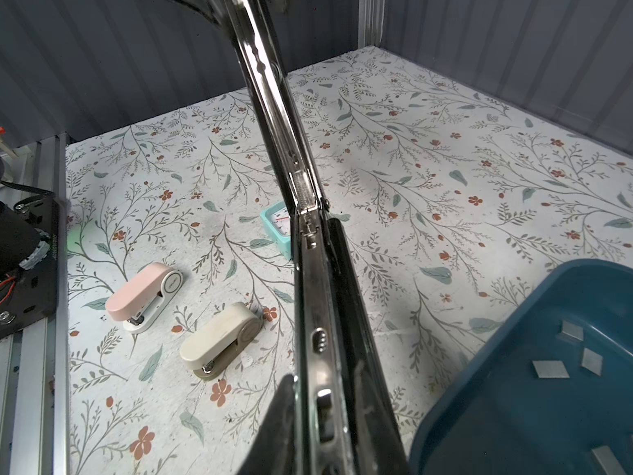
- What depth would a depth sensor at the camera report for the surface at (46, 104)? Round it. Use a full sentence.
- The surface at (46, 104) sits 51 cm from the camera.
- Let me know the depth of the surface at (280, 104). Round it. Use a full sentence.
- In this image, the depth of the surface at (280, 104) is roughly 16 cm.
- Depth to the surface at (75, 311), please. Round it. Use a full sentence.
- The distance between the lens and the surface at (75, 311) is 30 cm.
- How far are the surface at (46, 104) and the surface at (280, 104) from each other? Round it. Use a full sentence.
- A straight line from the surface at (46, 104) to the surface at (280, 104) would be 60 cm long.
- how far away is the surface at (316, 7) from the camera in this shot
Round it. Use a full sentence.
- The surface at (316, 7) sits 63 cm from the camera.
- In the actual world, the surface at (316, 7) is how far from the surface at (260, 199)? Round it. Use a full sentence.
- The estimated distance from the surface at (260, 199) to the surface at (316, 7) is 52 cm.
